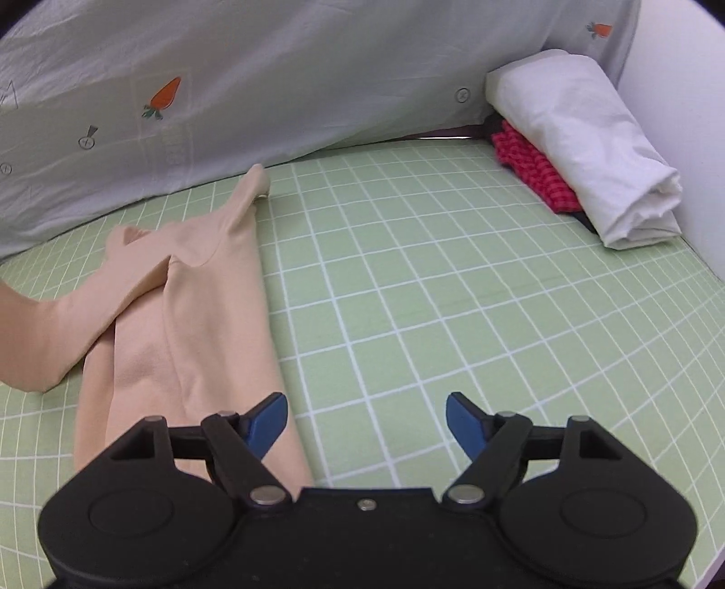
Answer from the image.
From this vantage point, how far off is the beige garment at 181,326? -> 9.1 in
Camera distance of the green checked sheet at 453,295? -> 11.4 in
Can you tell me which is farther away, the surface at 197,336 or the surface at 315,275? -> The surface at 315,275
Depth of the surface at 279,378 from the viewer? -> 9.0 in
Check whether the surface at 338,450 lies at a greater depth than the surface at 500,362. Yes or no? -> No
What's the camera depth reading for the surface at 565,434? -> 2.9 in
